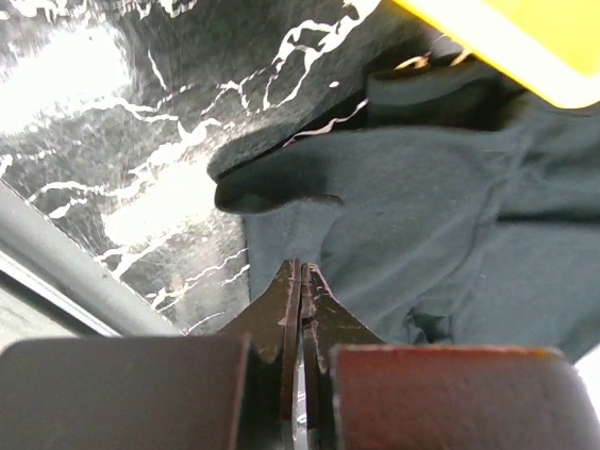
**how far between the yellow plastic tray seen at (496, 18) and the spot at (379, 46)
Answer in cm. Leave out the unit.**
6.9

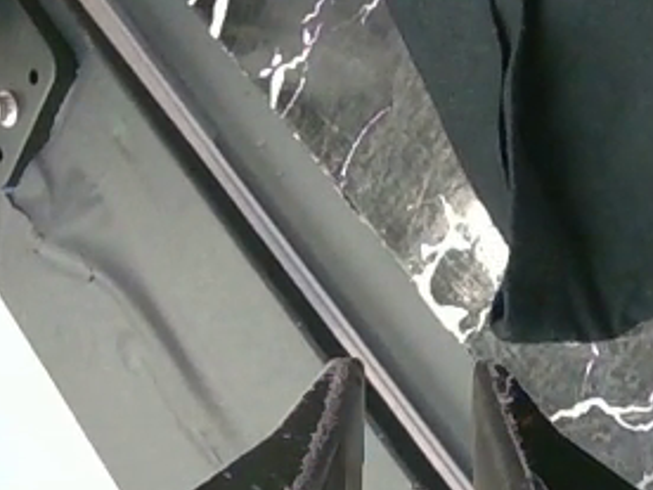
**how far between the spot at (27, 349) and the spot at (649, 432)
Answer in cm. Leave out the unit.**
26.8

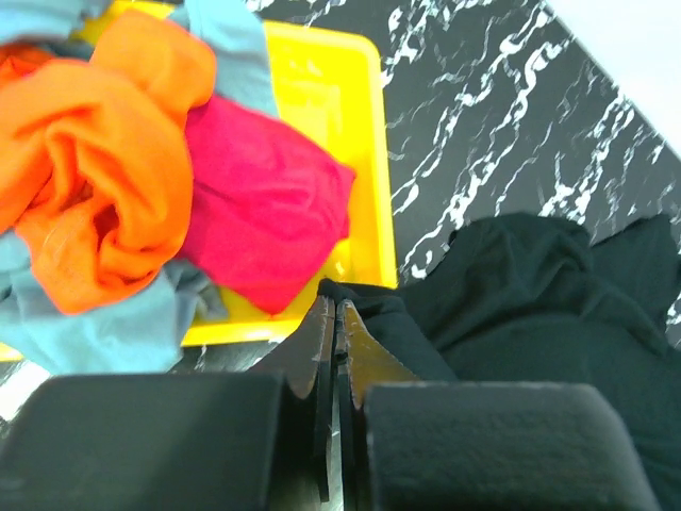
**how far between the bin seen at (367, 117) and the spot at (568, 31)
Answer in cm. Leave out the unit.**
36.7

